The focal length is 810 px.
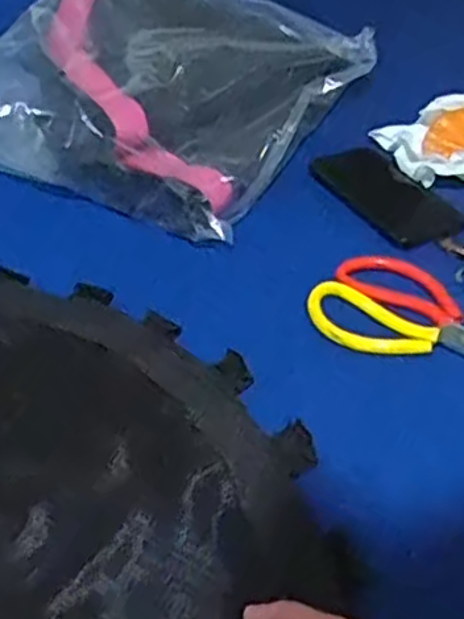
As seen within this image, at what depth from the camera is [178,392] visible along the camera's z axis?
1.946 feet

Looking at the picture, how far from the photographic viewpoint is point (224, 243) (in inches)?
28.18

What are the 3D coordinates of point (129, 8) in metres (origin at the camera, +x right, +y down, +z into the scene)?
(-0.118, -0.348, 0.904)

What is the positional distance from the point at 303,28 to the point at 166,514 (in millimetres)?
621

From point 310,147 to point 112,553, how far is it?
469mm

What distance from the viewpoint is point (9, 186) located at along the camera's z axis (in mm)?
807

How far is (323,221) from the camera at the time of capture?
74.8 cm

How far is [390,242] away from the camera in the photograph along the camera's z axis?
72.8 cm

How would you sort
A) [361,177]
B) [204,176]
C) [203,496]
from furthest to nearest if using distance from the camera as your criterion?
[361,177]
[204,176]
[203,496]

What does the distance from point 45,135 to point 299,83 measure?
296 millimetres

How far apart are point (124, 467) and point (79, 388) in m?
0.08

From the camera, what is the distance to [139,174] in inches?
28.68

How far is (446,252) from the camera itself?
70.9 cm

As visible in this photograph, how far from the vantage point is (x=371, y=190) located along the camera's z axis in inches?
32.49

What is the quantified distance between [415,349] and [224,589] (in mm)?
243

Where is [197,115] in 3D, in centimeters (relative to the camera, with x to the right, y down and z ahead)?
(-3.5, -19.2, 78.8)

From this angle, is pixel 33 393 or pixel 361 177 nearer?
pixel 33 393

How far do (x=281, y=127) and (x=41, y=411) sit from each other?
40.3 cm

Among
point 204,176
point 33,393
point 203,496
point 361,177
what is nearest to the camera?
point 203,496

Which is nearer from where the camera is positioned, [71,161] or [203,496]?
[203,496]

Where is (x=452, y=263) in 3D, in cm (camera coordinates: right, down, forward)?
(18.9, -4.0, 69.6)

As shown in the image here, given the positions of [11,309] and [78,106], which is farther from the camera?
[78,106]

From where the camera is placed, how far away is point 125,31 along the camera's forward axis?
874 mm
